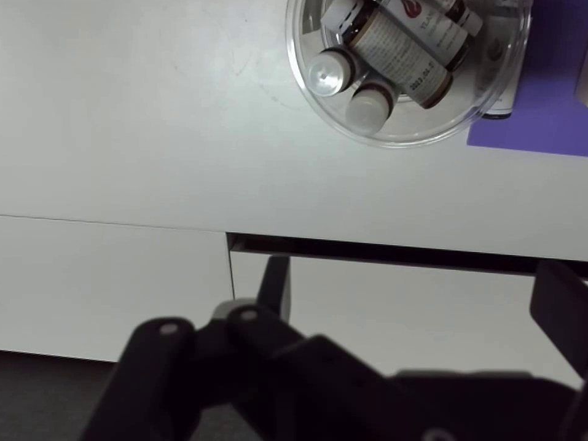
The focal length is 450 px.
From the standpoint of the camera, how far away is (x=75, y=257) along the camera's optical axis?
0.435 m

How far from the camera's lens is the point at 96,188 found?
15.35 inches

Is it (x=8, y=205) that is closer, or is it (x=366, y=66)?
(x=366, y=66)

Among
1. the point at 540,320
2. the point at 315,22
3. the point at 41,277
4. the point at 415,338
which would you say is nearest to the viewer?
the point at 540,320

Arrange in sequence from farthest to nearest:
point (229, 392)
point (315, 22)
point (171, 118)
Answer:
point (171, 118), point (315, 22), point (229, 392)

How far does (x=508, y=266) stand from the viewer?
1.191 ft

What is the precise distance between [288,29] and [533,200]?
0.714 ft

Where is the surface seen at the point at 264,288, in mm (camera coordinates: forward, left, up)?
(133, 8, -20)

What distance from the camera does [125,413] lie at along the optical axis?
3.31 inches

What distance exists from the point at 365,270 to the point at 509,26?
213mm

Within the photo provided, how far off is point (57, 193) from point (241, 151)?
171 millimetres

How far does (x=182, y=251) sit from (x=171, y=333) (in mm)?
310

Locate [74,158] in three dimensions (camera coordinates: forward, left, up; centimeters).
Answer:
(37.9, 17.6, 5.0)

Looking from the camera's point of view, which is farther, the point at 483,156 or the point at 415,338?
the point at 415,338

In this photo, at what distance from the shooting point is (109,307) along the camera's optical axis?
0.462 metres

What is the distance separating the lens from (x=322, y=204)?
35.9cm

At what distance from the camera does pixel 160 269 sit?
0.424 meters

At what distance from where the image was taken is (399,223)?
35.4 centimetres

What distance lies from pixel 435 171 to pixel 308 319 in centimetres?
18.5

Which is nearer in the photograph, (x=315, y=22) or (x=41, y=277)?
(x=315, y=22)

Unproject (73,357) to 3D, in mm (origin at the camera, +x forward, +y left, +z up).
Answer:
(513, 239, -150)

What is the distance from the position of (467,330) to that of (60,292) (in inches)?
15.39

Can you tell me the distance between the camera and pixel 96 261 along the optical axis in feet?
1.420
